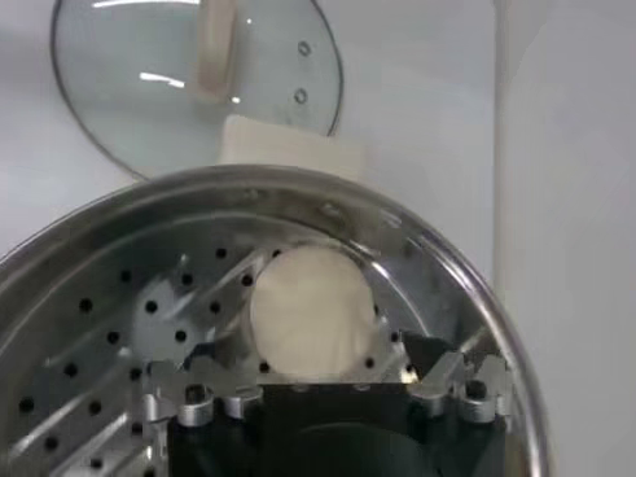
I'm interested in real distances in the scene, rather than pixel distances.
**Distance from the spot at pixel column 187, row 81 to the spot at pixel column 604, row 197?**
42.7 cm

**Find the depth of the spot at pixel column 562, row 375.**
42.7 cm.

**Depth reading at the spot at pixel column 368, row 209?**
Roughly 22.1 cm.

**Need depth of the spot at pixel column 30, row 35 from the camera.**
I'd estimate 37.9 cm.

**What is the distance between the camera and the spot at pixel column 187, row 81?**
42.4 cm or so.

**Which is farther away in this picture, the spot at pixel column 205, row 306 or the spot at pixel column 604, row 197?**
The farther one is the spot at pixel column 604, row 197.

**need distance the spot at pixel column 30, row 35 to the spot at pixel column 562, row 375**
Best guess: 60.0 cm.

